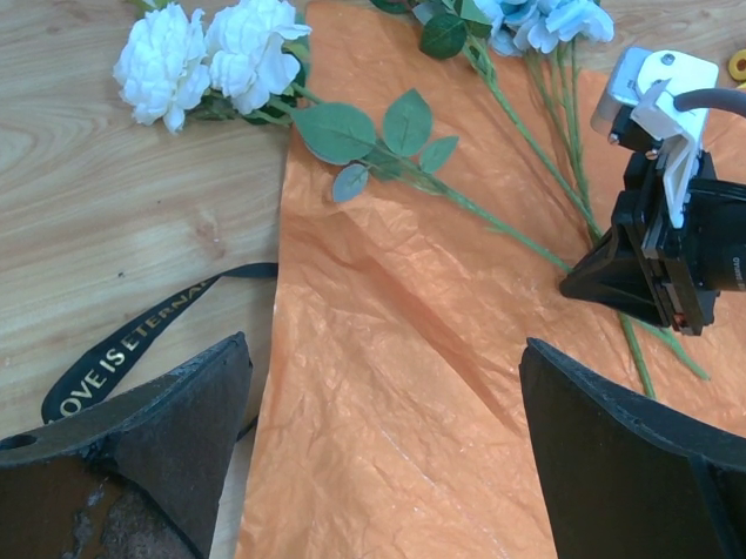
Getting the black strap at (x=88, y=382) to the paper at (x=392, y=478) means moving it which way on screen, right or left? right
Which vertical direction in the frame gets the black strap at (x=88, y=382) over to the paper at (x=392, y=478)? down
